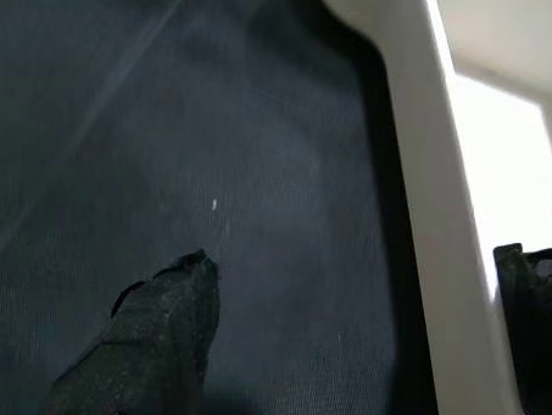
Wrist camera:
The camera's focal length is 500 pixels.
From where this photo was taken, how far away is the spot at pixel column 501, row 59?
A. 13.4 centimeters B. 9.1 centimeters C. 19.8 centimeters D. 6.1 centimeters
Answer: C
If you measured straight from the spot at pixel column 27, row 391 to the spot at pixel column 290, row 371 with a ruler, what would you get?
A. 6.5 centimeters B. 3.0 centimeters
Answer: A
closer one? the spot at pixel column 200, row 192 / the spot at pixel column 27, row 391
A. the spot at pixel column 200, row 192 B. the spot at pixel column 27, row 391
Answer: B
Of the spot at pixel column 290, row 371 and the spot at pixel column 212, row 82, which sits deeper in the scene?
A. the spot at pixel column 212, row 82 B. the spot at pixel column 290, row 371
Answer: A
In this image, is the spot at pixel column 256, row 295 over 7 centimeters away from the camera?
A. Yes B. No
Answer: A
